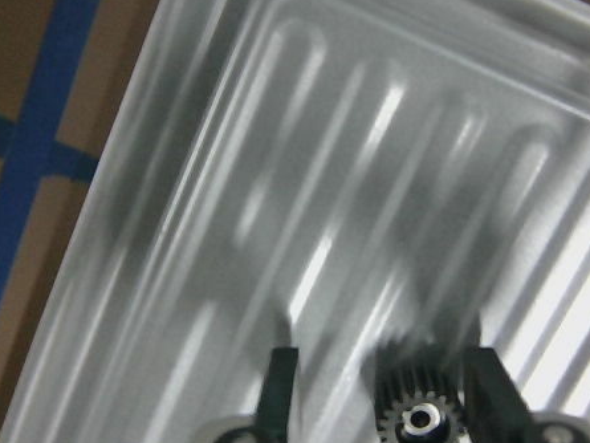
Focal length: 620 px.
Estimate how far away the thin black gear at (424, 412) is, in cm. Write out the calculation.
True size ≈ 2.0 cm
Opposite edges: (377, 418), (460, 409)
Apparent size = sqrt((460 - 377)^2 + (418 - 409)^2) = 83 px
Distance = focal length * true size / apparent size = 620 * 2.0 / 83 = 14.9 cm
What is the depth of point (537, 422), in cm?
11.7
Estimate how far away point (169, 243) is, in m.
0.153
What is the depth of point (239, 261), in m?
0.153
